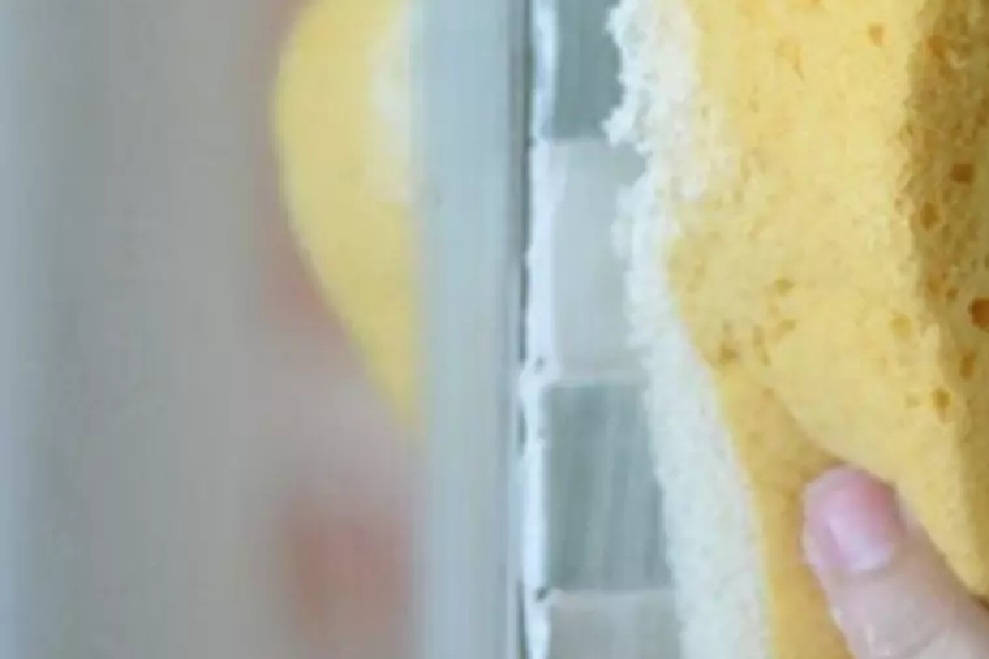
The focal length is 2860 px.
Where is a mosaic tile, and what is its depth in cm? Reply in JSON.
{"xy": [580, 258], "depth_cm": 30.6}
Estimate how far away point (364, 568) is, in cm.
29.9
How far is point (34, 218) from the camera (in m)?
0.271
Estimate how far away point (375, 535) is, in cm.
30.1
